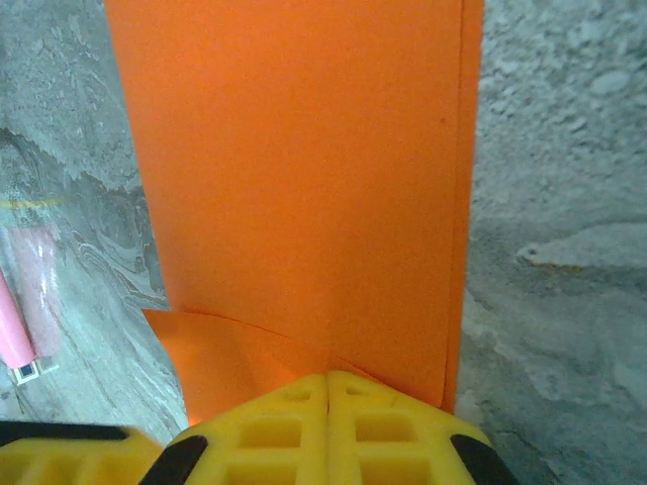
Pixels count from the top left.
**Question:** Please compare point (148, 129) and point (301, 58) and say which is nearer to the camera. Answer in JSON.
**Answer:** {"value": "point (301, 58)"}

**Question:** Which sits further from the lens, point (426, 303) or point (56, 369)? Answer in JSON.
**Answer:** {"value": "point (56, 369)"}

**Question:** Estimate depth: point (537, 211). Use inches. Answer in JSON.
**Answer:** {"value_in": 2.2}

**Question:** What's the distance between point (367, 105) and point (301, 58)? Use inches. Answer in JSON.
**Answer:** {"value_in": 0.7}

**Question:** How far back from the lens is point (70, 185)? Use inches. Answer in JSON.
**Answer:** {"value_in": 7.2}

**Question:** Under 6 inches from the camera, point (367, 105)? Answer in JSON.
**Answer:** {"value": true}

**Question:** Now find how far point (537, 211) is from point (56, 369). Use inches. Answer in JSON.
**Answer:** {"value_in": 15.3}

